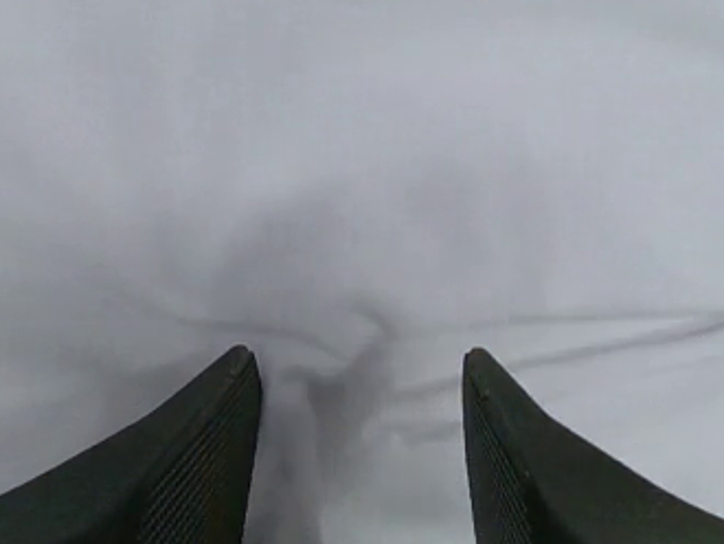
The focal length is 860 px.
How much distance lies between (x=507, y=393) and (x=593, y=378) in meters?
0.09

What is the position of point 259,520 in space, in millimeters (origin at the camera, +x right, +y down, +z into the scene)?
(-20, 50, 173)

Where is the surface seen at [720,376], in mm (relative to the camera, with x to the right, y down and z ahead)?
(92, 27, 217)

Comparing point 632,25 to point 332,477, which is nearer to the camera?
point 332,477

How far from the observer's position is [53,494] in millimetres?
85

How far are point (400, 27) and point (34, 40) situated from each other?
0.08 m

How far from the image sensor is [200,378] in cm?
12.8

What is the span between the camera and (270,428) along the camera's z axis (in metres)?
0.18

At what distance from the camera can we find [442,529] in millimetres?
189

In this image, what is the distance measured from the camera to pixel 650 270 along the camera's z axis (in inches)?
8.29

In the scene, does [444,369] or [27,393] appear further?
[444,369]

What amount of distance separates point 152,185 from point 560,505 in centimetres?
11.5

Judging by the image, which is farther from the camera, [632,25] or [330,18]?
[632,25]

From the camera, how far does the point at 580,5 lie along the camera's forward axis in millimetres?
205

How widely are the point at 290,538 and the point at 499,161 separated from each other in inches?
3.71

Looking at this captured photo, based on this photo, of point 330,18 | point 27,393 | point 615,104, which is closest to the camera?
point 27,393

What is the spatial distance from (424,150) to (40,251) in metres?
0.08

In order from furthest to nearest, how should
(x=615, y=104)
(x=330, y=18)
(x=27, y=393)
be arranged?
(x=615, y=104), (x=330, y=18), (x=27, y=393)

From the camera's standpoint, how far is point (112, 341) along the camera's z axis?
0.17 meters

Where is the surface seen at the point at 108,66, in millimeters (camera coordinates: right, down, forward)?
(-49, -40, 168)

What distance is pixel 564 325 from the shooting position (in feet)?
0.66

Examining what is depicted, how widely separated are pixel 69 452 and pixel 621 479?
0.11 metres

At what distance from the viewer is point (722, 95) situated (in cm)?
21.9
